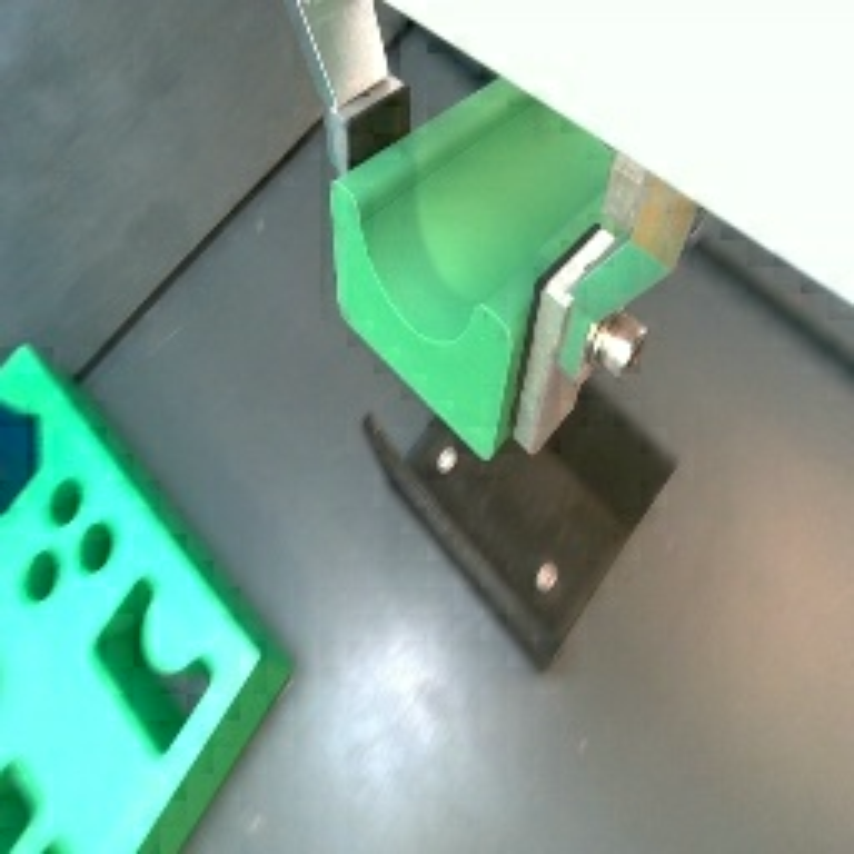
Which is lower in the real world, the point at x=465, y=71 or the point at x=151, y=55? The point at x=465, y=71 is lower.
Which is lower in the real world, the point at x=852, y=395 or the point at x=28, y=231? It's the point at x=852, y=395.
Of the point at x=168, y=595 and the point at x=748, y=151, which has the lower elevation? The point at x=168, y=595 is lower.
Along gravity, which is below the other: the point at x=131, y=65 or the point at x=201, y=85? The point at x=201, y=85 is lower.
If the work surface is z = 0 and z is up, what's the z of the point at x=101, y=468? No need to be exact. It's 2 in up.
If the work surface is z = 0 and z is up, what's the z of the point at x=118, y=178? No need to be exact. Its height is 2 in.
